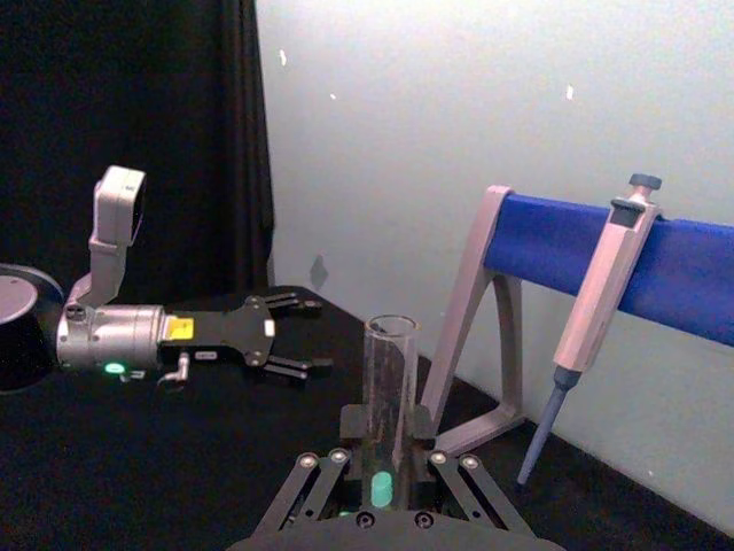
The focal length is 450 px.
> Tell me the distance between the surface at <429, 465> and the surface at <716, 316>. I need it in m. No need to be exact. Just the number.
0.23
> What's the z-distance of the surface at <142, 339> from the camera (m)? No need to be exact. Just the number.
0.37
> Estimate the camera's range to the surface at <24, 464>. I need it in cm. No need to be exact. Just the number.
42
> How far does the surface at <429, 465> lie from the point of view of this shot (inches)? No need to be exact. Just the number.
5
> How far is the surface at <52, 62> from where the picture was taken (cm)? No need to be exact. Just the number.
78
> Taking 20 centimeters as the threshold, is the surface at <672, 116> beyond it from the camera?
yes
